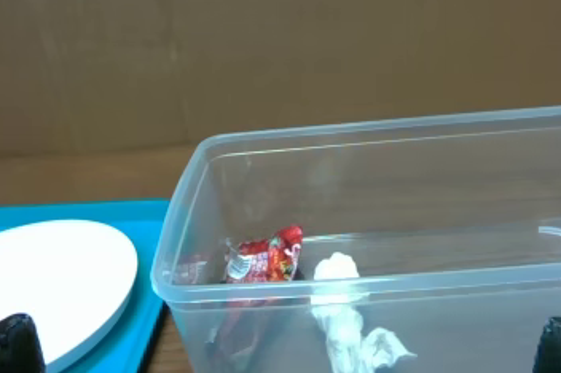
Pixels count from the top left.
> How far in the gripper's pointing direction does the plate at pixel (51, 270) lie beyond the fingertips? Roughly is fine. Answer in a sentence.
In the gripper's forward direction, the gap from the tips to the plate at pixel (51, 270) measures 27 cm.
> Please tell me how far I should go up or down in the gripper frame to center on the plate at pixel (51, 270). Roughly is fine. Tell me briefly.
The gripper should go 19 cm down.
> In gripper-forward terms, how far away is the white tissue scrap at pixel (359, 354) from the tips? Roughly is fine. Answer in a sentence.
Looking down the gripper's axis, the fingertips are behind the white tissue scrap at pixel (359, 354) by 14 cm.
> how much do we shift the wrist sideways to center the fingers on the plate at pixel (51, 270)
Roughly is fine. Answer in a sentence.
Compared with the fingertips, the plate at pixel (51, 270) sits off to the side by 19 cm to the left.
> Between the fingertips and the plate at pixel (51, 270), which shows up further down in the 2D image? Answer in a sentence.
The fingertips are further down in the 2D image.
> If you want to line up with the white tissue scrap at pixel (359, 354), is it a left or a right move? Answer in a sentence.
To bring the tool in line with the white tissue scrap at pixel (359, 354), nudge it right.
